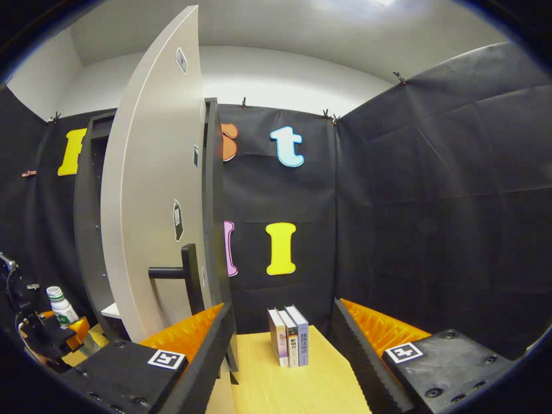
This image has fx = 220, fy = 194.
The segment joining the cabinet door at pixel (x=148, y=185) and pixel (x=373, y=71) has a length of 217.6 centimeters.
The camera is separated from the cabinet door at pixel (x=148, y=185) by 14.5 centimeters.
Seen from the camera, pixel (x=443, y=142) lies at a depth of 52.1 centimeters.
